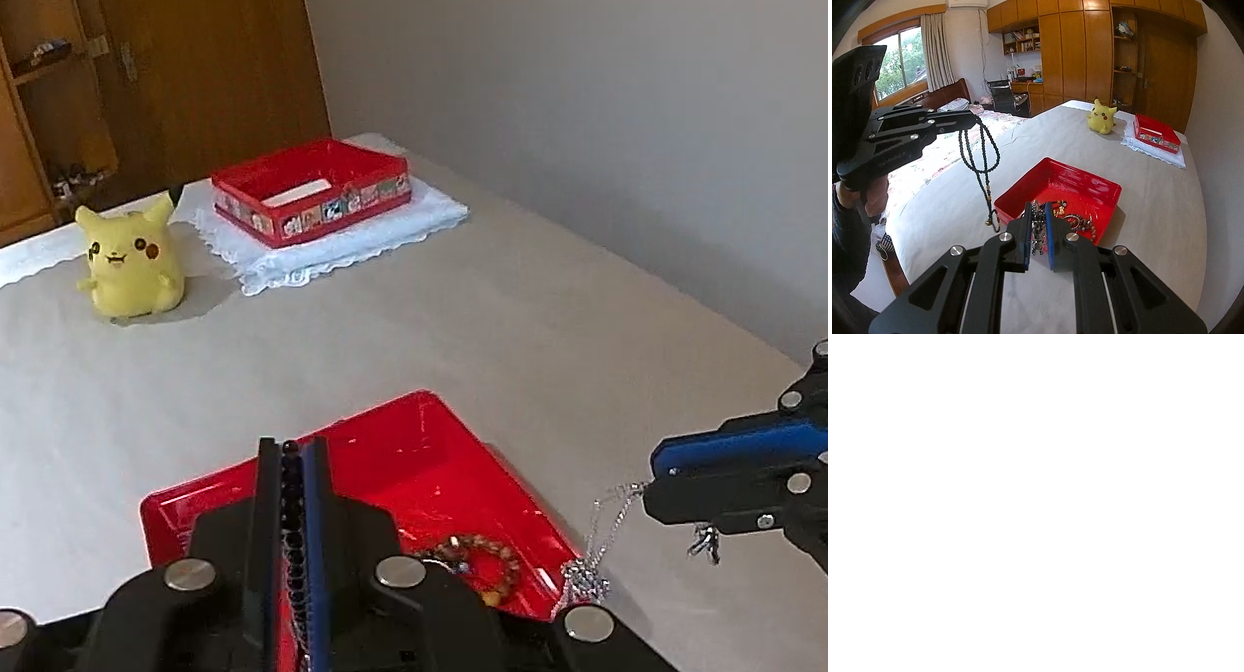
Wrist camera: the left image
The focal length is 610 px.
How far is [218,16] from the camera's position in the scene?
7.720 ft

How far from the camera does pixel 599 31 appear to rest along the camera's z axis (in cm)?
121.5

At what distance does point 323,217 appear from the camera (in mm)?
837

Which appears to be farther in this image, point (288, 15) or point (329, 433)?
point (288, 15)

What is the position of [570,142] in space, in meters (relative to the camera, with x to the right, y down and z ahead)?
(0.418, -0.485, 1.482)

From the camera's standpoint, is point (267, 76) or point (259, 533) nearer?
point (259, 533)

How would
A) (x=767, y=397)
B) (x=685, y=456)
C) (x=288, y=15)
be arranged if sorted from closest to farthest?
(x=685, y=456), (x=767, y=397), (x=288, y=15)

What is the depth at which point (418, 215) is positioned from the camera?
0.871 meters

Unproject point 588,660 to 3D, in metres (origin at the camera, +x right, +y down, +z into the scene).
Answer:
(0.023, 0.039, 0.065)

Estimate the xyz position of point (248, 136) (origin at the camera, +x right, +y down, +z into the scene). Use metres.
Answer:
(-0.772, -0.957, 2.705)

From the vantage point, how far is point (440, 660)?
65 mm

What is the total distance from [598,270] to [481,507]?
0.392m

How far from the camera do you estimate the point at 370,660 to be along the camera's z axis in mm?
70

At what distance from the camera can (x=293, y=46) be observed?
102.55 inches

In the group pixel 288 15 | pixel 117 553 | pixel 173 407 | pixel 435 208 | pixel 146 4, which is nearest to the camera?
pixel 117 553

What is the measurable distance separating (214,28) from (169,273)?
7.141ft

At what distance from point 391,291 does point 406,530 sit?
355 millimetres

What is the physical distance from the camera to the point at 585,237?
1582 millimetres

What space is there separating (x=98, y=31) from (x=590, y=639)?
2737 mm

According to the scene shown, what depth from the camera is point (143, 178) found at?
245.3cm

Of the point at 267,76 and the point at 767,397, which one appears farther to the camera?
the point at 267,76

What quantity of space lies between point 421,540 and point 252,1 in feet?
8.746
